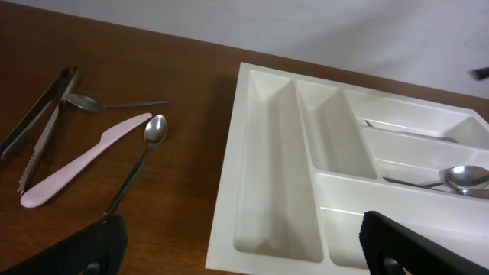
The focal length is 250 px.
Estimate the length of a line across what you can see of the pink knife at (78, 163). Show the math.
Actual size: about 16.7 cm
Opposite edges: (23, 205), (143, 114)
Size in pixels = sqrt((143 - 23)^2 + (205 - 114)^2) = 151 px
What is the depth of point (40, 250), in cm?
20.4
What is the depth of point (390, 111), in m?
0.44
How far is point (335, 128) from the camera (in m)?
0.38
